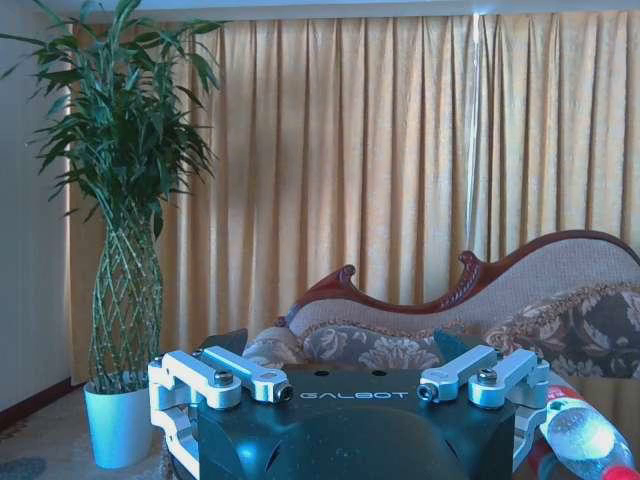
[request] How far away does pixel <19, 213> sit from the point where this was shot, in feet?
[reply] Approx. 7.1 feet
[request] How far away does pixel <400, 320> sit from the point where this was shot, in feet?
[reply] Approx. 5.9 feet
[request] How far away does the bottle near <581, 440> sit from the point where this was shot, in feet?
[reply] Approx. 1.3 feet
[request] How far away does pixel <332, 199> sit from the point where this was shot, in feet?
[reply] Approx. 7.9 feet
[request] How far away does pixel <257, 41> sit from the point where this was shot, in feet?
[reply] Approx. 7.9 feet
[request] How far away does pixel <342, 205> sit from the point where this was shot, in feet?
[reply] Approx. 7.9 feet
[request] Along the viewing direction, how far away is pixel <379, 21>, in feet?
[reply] Approx. 7.7 feet
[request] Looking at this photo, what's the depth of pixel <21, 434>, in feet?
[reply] Approx. 6.6 feet
